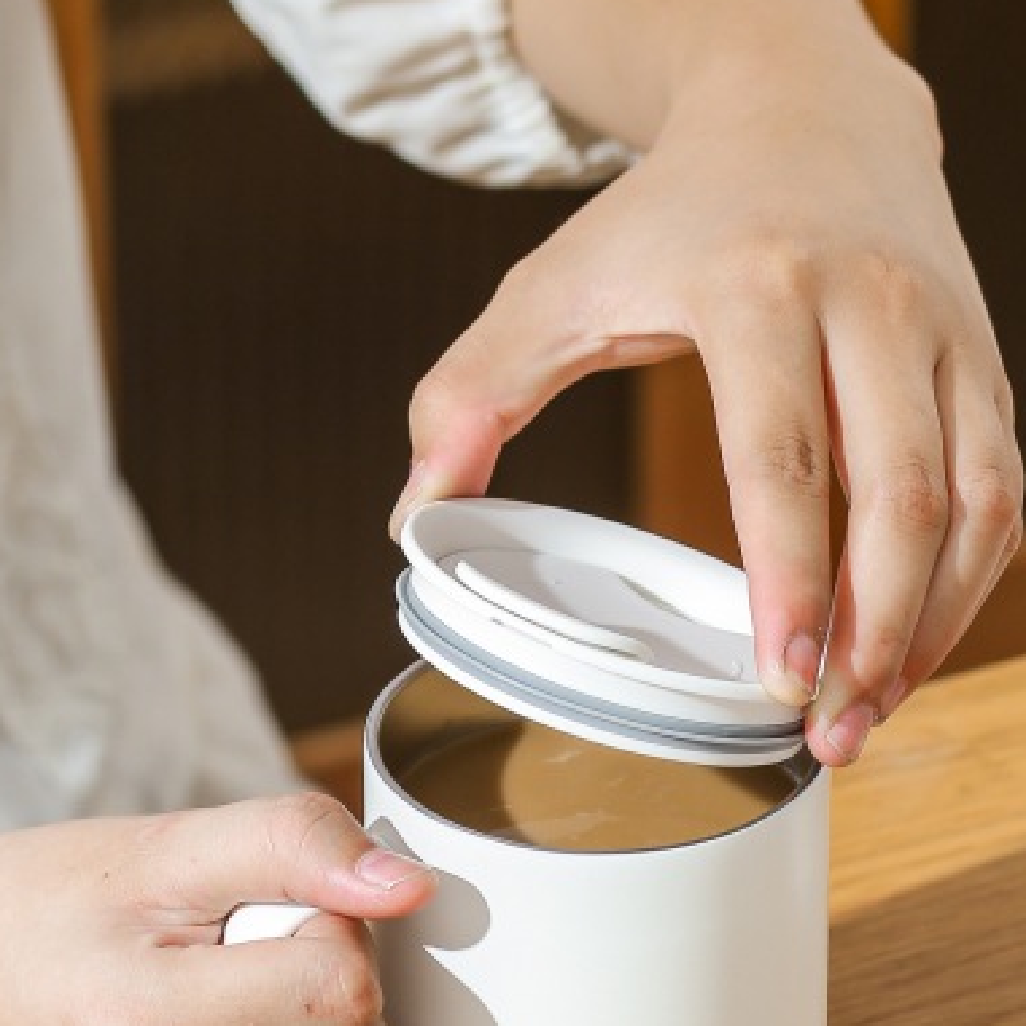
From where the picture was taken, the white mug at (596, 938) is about 935mm away.
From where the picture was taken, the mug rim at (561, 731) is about 966mm away.
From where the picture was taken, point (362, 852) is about 954mm away.
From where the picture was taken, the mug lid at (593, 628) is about 963mm away.
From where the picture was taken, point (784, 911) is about 955mm away.
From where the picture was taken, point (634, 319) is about 1051mm away.
